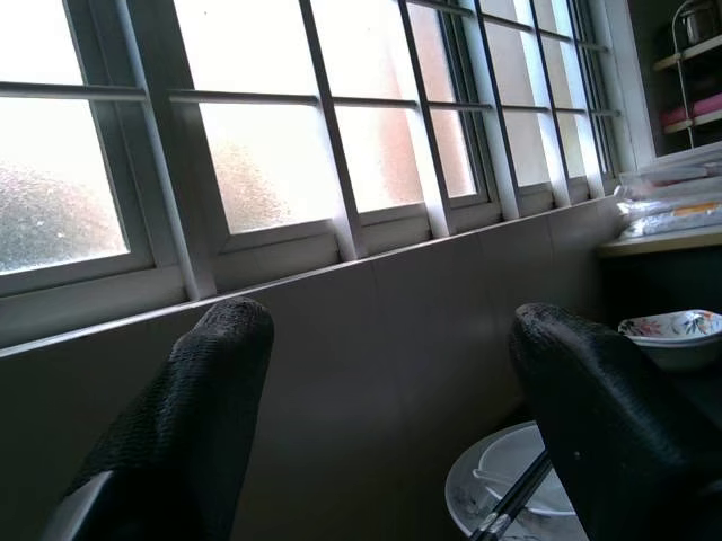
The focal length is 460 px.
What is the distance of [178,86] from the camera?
45.1 cm

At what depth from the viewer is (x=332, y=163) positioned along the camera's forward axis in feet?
1.79

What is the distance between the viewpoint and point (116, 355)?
32.5cm

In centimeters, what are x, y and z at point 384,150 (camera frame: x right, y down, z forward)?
(3.2, -17.2, 65.4)

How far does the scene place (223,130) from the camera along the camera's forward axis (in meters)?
0.50

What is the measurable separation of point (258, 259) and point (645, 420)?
18.30 inches

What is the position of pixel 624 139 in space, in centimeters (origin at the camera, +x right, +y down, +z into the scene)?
(65.2, -32.8, 112.5)

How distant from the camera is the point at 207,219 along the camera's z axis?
468 millimetres

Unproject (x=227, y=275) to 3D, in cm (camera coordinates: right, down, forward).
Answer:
(-13.8, 0.5, 47.1)

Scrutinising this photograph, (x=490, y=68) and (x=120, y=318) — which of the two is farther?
(x=490, y=68)

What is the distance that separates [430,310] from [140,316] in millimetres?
308

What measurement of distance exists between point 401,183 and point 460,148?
0.586 ft

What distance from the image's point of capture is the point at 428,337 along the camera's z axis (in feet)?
1.75

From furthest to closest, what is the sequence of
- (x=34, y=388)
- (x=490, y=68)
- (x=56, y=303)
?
(x=490, y=68) → (x=56, y=303) → (x=34, y=388)

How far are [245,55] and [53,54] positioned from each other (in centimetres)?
19.2

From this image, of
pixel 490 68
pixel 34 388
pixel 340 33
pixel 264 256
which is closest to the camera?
pixel 34 388

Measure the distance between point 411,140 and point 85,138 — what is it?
43.0 cm

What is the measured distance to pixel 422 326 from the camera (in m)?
0.53

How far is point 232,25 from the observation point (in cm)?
51.4

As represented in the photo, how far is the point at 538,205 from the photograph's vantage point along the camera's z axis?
89.3 cm

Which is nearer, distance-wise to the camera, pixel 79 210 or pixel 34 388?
pixel 34 388

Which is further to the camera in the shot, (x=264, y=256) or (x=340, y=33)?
(x=340, y=33)
